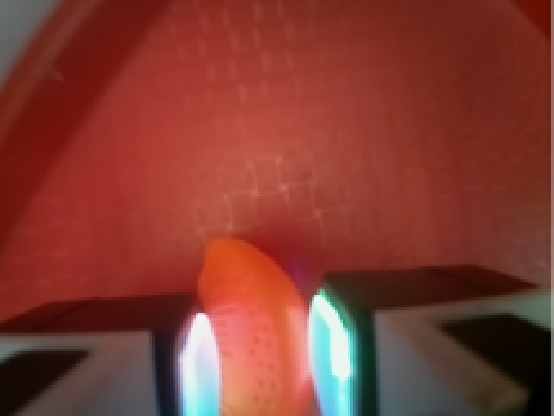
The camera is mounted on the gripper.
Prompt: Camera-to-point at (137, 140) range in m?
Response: 0.093

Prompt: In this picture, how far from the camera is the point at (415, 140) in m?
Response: 0.090

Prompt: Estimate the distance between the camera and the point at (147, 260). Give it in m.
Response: 0.093

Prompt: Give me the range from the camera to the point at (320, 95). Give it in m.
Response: 0.091

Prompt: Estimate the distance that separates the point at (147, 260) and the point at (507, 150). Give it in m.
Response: 0.125

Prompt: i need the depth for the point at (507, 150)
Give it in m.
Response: 0.088

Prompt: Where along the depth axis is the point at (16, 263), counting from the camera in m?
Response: 0.094

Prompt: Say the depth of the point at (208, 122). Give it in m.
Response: 0.092

